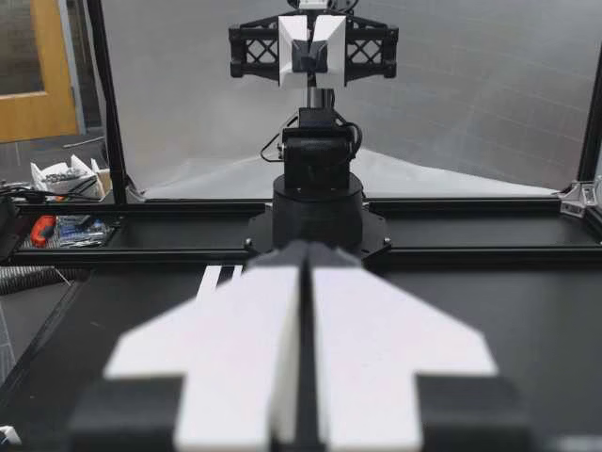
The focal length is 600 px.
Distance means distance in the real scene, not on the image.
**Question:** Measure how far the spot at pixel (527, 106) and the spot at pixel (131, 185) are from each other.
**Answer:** 67.5 cm.

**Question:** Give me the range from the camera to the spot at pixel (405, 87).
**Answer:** 105.8 cm.

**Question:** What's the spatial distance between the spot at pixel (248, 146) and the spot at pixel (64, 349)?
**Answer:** 57.0 cm.

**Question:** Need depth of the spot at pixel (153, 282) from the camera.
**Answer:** 73.5 cm.

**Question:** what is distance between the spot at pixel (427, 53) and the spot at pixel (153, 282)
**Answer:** 61.2 cm.

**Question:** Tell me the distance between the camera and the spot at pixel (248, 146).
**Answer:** 109.2 cm.

